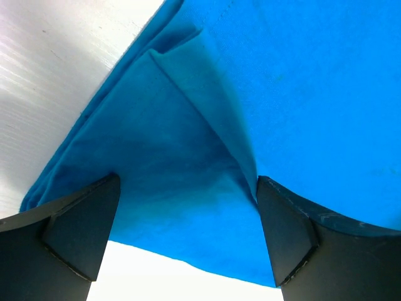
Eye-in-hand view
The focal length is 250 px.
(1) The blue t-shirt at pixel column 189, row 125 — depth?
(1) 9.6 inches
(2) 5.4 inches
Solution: (2)
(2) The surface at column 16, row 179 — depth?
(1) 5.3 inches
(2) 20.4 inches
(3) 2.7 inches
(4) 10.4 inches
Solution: (1)
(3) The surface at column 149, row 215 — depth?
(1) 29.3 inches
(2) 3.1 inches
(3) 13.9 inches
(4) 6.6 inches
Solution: (4)
